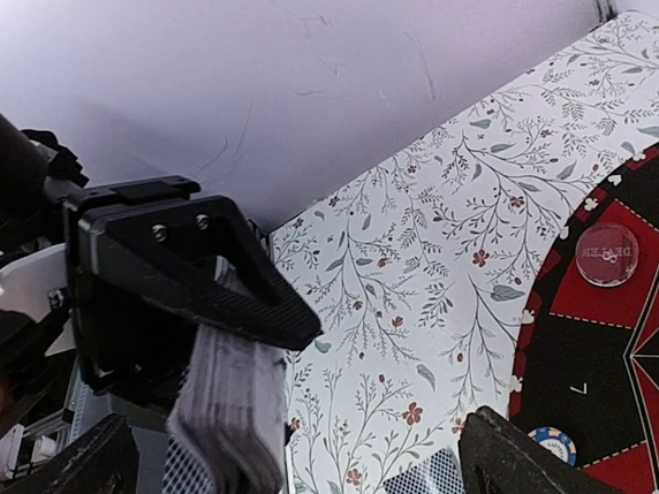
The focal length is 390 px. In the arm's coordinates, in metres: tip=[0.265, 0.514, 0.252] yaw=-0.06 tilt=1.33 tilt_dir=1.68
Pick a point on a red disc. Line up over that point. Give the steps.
Red disc: at (607, 250)
Going straight down, the gripper lands at: (298, 438)
Gap right in the picture ≈ 0.168 m
Gap up in the picture ≈ 0.149 m
Picture right, in the arm's axes = (cos(yaw), sin(yaw)) = (cos(-0.06), sin(-0.06)) = (0.998, -0.060)
Picture up, in the arm's axes = (-sin(yaw), cos(yaw)) = (0.060, 0.998)
Move = gap right * picture right + gap up * picture up = 0.168 * (0.998, -0.060) + 0.149 * (0.060, 0.998) = (0.177, 0.139) m
Target = tip + move = (0.265, 0.514) + (0.177, 0.139) = (0.442, 0.653) m
Distance to move = sqrt(0.177^2 + 0.139^2) = 0.225 m
Already lined up (within 0.02 m)? 0.225 >= 0.02, so no
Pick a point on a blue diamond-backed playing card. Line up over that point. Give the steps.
Blue diamond-backed playing card: at (428, 489)
Going straight down, the gripper lands at: (298, 438)
Gap right in the picture ≈ -0.043 m (measured parallel to the ground, though from here the point appears right of the landing spot)
Gap up in the picture ≈ 0.020 m (measured parallel to the ground, though from here the point appears below the landing spot)
Picture right, in the arm's axes = (cos(yaw), sin(yaw)) = (cos(-0.06), sin(-0.06)) = (0.998, -0.060)
Picture up, in the arm's axes = (-sin(yaw), cos(yaw)) = (0.060, 0.998)
Move = gap right * picture right + gap up * picture up = -0.043 * (0.998, -0.060) + 0.020 * (0.060, 0.998) = (-0.042, 0.023) m
Target = tip + move = (0.265, 0.514) + (-0.042, 0.023) = (0.223, 0.537) m
Distance to move = sqrt((-0.042)^2 + 0.023^2) = 0.048 m
Already lined up (within 0.02 m)? 0.048 >= 0.02, so no
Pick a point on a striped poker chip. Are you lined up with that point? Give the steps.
Striped poker chip: at (551, 438)
Going straight down, the gripper lands at: (298, 438)
Gap right in the picture ≈ 0.061 m
Gap up in the picture ≈ 0.025 m
Picture right, in the arm's axes = (cos(yaw), sin(yaw)) = (cos(-0.06), sin(-0.06)) = (0.998, -0.060)
Picture up, in the arm's axes = (-sin(yaw), cos(yaw)) = (0.060, 0.998)
Move = gap right * picture right + gap up * picture up = 0.061 * (0.998, -0.060) + 0.025 * (0.060, 0.998) = (0.062, 0.021) m
Target = tip + move = (0.265, 0.514) + (0.062, 0.021) = (0.327, 0.535) m
Distance to move = sqrt(0.062^2 + 0.021^2) = 0.065 m
Lined up (within 0.02 m)? 0.065 >= 0.02, so no
